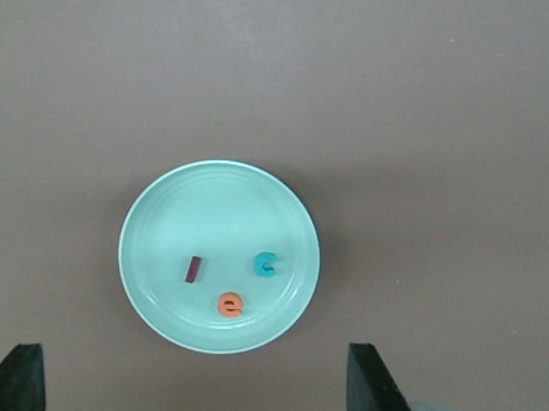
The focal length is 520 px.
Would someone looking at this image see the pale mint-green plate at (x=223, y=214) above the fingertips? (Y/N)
Y.

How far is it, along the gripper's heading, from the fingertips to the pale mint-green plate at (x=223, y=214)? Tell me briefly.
35.3 cm forward.

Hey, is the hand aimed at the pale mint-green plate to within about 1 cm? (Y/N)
N.

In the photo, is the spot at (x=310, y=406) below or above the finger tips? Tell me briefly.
The spot at (x=310, y=406) appears below the finger tips in the photo.

